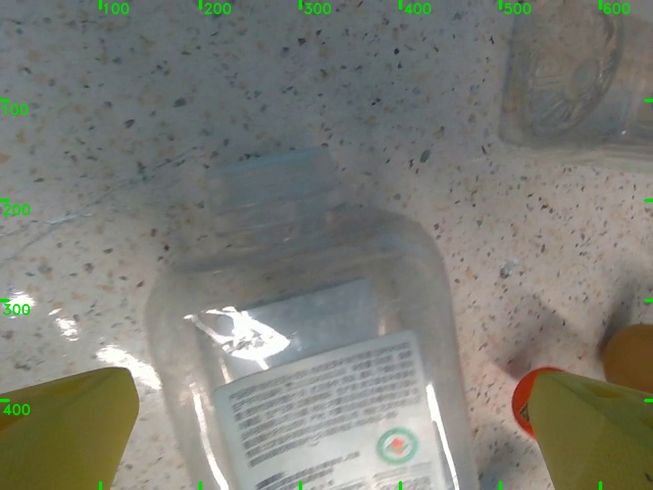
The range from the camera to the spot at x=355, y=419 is 0.116 m.
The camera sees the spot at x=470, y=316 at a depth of 0.177 m.
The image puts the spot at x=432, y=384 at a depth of 0.118 m.
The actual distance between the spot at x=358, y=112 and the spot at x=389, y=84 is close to 0.016 m.
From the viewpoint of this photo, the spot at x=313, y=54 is 0.146 m away.
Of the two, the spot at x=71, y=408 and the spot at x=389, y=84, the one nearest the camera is the spot at x=71, y=408.
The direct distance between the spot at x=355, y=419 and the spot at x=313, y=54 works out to 0.126 m.
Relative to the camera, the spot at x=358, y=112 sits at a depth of 0.153 m.
